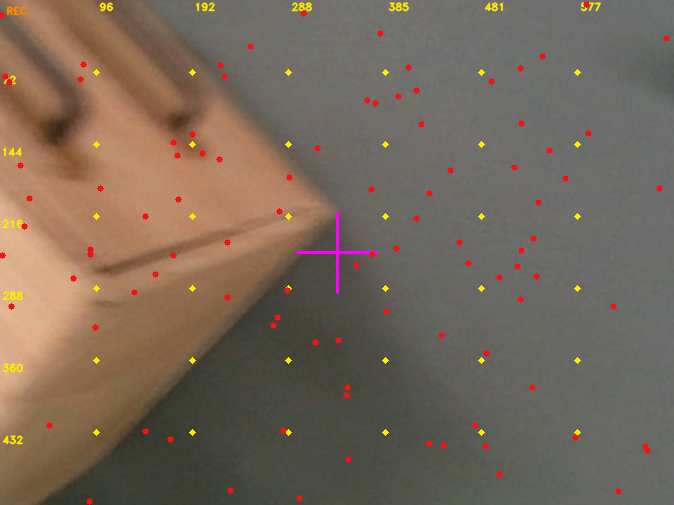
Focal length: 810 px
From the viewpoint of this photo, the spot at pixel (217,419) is 77 cm away.
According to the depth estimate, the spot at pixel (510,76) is 63 cm from the camera.
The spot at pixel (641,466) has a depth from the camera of 65 cm.
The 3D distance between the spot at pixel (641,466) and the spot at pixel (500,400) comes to 13 cm.
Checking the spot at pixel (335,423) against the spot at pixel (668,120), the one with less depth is the spot at pixel (668,120).
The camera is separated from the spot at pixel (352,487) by 74 cm.
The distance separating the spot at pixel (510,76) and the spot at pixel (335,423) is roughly 34 cm.
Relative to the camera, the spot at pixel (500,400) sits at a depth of 68 cm.
